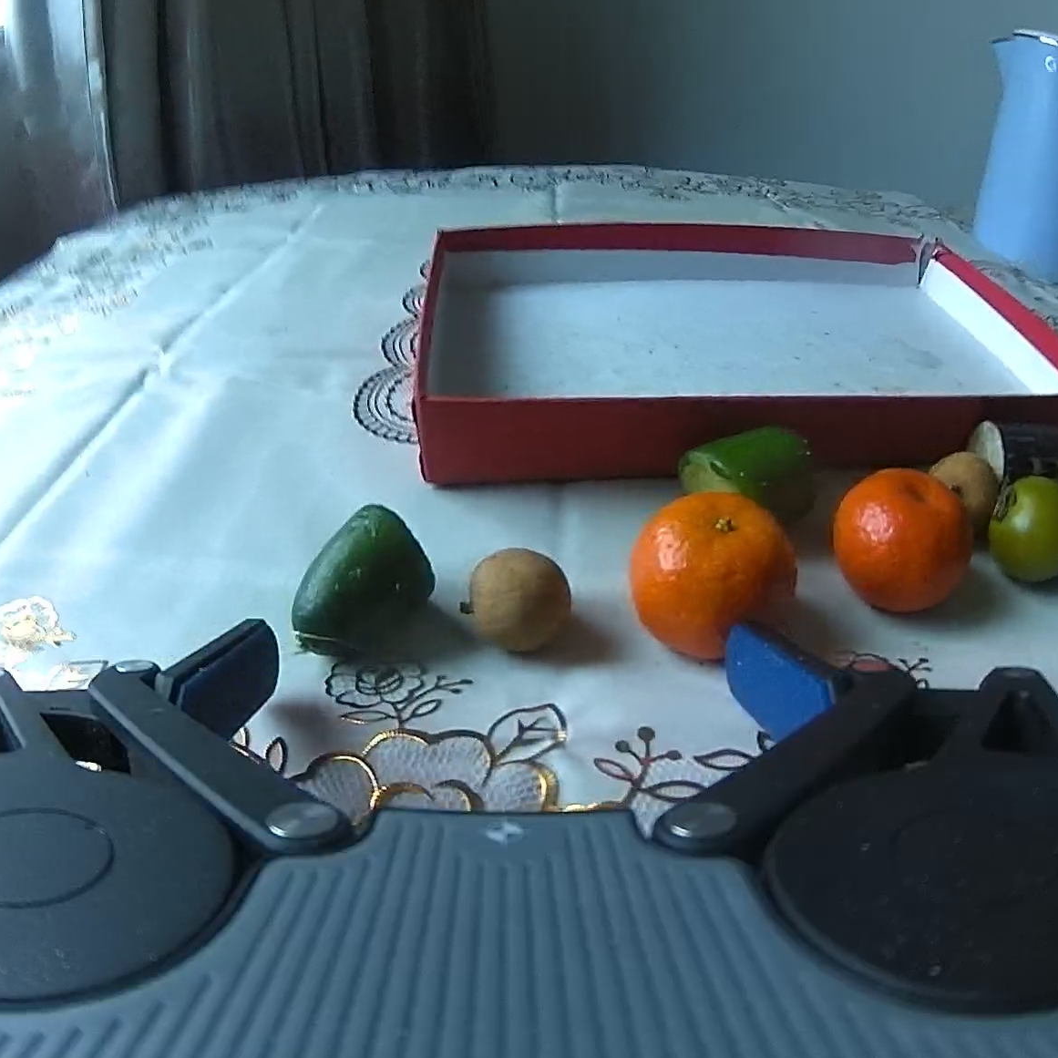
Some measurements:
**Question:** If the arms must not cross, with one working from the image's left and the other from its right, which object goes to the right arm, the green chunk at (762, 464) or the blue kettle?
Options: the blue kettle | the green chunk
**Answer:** the blue kettle

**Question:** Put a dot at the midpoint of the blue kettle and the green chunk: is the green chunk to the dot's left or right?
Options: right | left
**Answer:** left

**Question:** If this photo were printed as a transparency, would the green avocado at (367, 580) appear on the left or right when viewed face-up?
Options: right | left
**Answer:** left

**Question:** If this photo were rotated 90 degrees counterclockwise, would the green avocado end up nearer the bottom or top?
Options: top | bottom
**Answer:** bottom

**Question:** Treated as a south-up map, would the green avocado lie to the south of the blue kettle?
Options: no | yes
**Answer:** no

